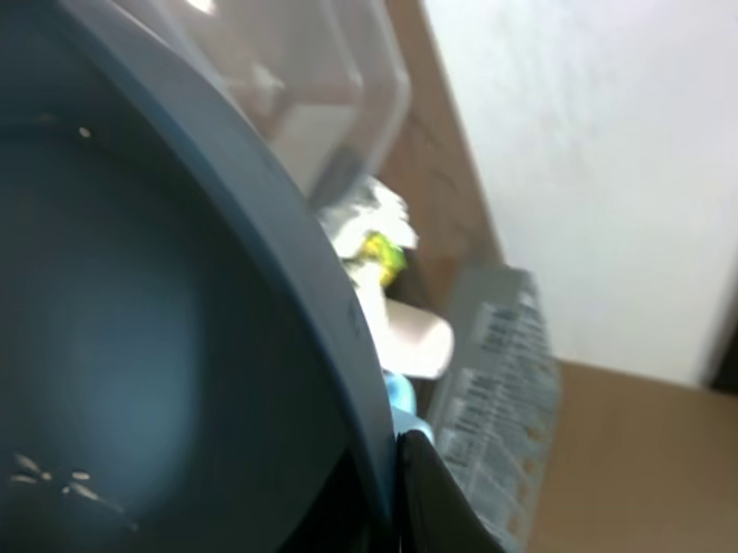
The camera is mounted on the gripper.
Would you say the point at 422,461 sits under 4.3 centimeters away from the camera?
Options: Yes | No
No
Which one is more distant from the lens: the point at 723,280 or the point at 96,412?
Options: the point at 723,280 | the point at 96,412
the point at 723,280
In this image, which is closer: the point at 458,357 or the point at 643,317?
Options: the point at 643,317 | the point at 458,357
the point at 458,357
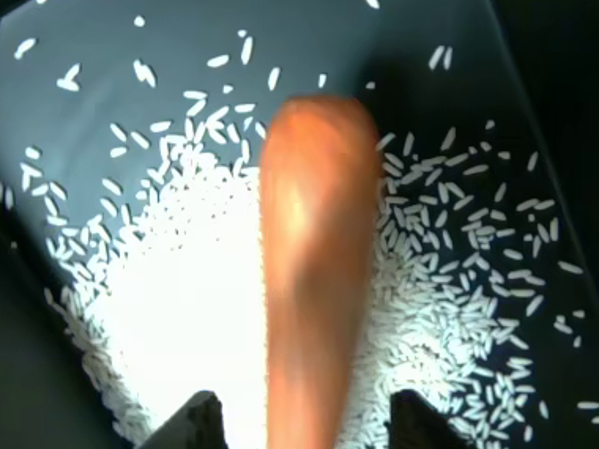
Would you say the point at 136,380 sits under 10 centimeters away from the camera?
Options: No | Yes
No
